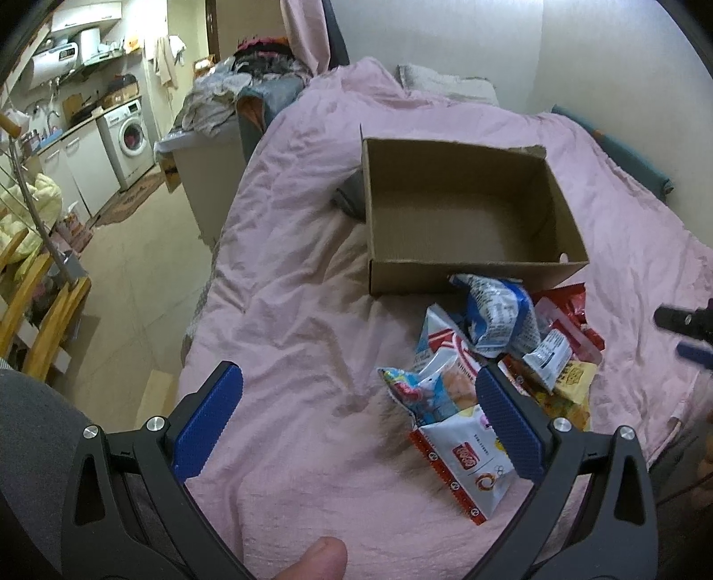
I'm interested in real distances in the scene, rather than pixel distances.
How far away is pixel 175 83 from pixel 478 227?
308.3cm

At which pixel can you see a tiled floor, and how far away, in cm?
(134,268), 102.9 cm

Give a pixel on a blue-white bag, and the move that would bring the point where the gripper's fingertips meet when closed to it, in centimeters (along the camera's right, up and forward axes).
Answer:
[495,321], offset (11.5, 0.5, 8.0)

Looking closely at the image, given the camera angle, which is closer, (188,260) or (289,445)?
(289,445)

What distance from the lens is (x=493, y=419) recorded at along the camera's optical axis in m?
0.086

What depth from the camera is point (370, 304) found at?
313 millimetres

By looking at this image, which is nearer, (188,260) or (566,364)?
(566,364)

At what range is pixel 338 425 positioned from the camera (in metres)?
0.218

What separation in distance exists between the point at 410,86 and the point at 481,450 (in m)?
1.642

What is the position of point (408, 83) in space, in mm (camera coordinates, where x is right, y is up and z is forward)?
(282, 1146, 1223)

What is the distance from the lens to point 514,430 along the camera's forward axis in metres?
0.070

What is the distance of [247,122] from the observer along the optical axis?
46.7 cm

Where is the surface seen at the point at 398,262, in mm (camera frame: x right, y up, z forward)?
(37, 23, 253)

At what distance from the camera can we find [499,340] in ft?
0.708

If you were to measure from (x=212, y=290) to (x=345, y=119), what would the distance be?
0.593 m

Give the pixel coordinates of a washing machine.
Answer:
(129,138)

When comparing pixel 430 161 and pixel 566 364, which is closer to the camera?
pixel 566 364

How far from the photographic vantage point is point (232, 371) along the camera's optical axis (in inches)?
3.81

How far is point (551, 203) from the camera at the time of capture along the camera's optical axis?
316 mm

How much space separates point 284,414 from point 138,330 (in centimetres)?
98.4

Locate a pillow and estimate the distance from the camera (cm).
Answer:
(446, 83), 122.3 cm
